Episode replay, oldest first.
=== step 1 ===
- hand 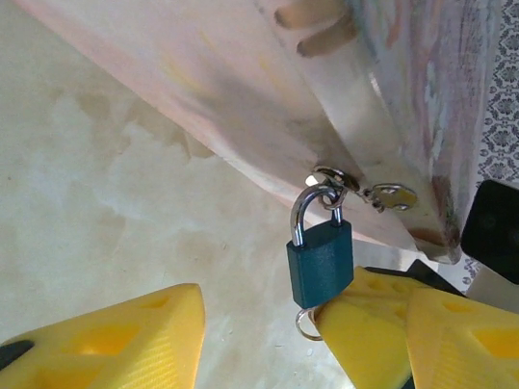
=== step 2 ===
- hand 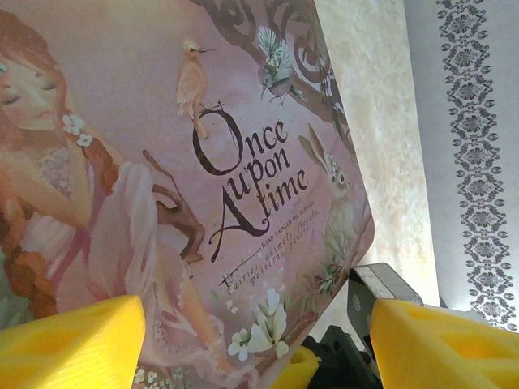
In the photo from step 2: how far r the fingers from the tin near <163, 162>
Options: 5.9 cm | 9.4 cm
5.9 cm
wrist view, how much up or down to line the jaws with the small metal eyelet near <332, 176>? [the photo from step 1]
up 1.0 cm
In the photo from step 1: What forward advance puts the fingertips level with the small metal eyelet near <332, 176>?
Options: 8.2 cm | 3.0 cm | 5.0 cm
5.0 cm
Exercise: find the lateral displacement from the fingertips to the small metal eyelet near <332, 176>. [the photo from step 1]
right 1.0 cm
